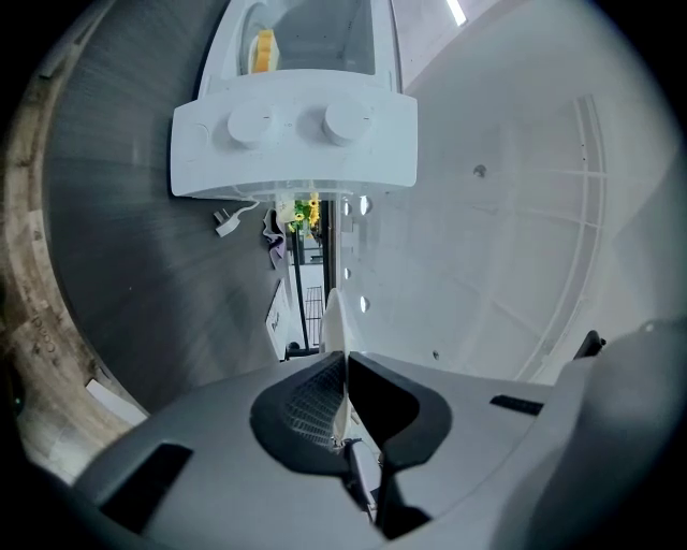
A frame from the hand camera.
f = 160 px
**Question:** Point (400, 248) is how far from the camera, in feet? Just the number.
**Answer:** 14.8

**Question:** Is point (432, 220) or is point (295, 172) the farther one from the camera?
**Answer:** point (432, 220)

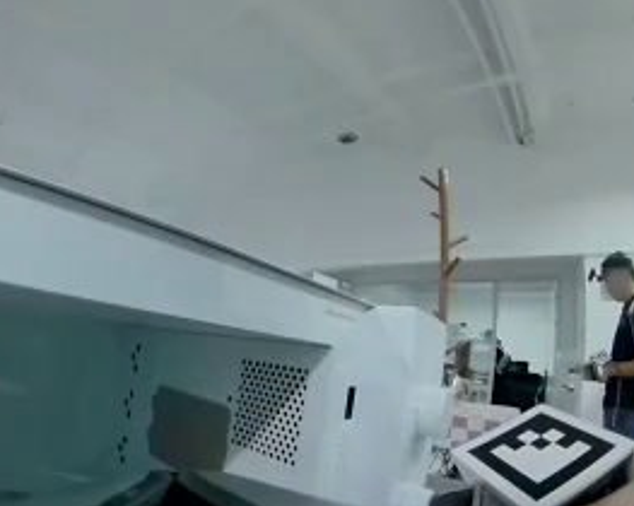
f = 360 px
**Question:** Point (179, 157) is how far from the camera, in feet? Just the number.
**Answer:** 14.9

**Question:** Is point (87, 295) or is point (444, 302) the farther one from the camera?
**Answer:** point (444, 302)

